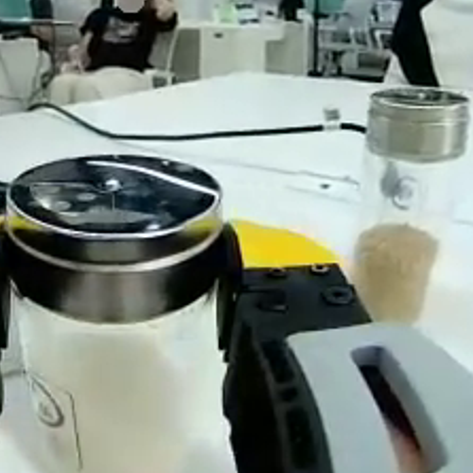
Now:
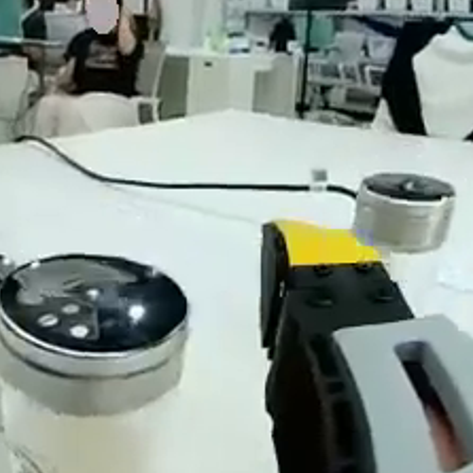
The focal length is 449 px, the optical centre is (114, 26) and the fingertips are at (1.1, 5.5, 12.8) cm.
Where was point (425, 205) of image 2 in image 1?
[440, 109]
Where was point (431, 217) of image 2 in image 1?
[447, 121]
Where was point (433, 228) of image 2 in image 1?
[450, 134]
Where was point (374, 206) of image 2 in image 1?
[388, 115]
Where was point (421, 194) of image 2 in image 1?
[434, 100]
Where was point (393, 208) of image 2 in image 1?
[408, 114]
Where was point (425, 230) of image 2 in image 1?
[442, 136]
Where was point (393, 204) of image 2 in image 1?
[407, 110]
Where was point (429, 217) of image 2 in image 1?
[445, 121]
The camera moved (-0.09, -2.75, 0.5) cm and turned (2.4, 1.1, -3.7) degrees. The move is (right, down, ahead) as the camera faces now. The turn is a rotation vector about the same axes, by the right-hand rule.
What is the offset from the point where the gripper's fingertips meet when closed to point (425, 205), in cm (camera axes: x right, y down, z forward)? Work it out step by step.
In image 1: (440, 109)
Lens distortion: too large to triangulate
Depth ≈ 15.4 cm
Right of the camera ≈ 14.0 cm
Down from the camera ≈ 8.0 cm
From the fingertips = (right, down, depth) - fingertips = (14.0, 8.0, 15.4) - (1.1, 5.5, 12.8) = (12.9, 2.5, 2.6) cm
Between the fingers? no
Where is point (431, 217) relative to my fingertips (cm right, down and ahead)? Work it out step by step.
In image 1: (447, 121)
Lens distortion: too large to triangulate
Depth ≈ 15.1 cm
Right of the camera ≈ 14.3 cm
Down from the camera ≈ 8.6 cm
From the fingertips = (right, down, depth) - fingertips = (14.3, 8.6, 15.1) - (1.1, 5.5, 12.8) = (13.2, 3.1, 2.3) cm
Between the fingers? no
